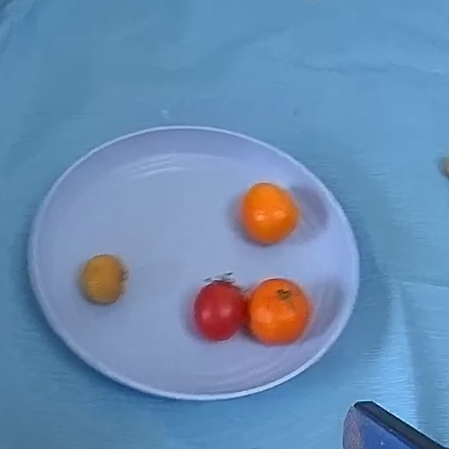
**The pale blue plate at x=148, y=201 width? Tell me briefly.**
About 19.8 cm.

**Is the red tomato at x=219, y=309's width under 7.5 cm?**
Yes

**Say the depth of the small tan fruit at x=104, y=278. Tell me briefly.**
Maybe 35.2 cm.

